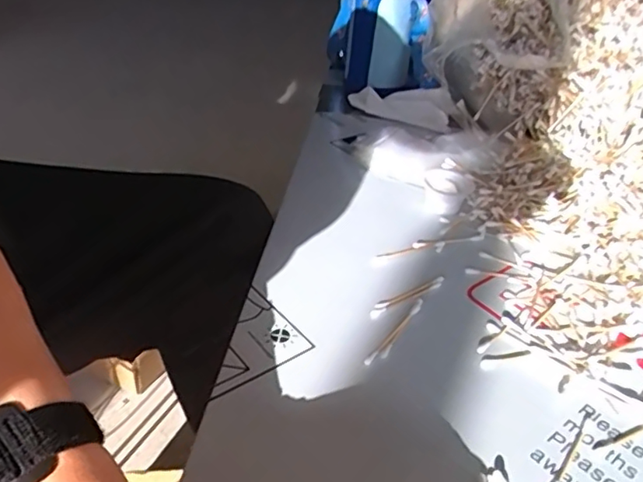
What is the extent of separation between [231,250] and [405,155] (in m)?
0.23

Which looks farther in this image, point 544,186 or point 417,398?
point 544,186

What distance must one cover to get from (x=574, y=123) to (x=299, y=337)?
43.8 centimetres

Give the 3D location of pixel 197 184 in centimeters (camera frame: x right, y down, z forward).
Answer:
(-11.8, -5.4, 54.5)

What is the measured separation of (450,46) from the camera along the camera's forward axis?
2.310 feet

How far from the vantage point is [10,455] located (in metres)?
0.23

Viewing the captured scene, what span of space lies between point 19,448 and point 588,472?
0.991 ft

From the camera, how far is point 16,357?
246 millimetres

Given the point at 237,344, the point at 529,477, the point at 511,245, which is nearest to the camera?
the point at 529,477

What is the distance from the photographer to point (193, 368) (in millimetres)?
604

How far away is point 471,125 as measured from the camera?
69.3 cm

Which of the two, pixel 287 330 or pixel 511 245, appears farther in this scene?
pixel 511 245

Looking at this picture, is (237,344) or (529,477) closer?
(529,477)

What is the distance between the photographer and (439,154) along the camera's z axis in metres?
0.66

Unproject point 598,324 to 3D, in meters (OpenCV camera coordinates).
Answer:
(0.215, 0.065, 0.429)

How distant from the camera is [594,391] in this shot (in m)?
0.38

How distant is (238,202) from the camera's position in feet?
1.75

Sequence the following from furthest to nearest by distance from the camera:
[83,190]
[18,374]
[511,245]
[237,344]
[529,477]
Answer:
[83,190]
[511,245]
[237,344]
[529,477]
[18,374]

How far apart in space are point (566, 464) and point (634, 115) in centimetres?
44.8

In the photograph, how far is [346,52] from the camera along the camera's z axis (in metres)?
0.83

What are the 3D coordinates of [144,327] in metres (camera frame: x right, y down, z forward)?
(-0.185, 0.090, 0.598)

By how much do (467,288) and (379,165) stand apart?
21.7 centimetres

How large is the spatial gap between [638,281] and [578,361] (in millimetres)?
118
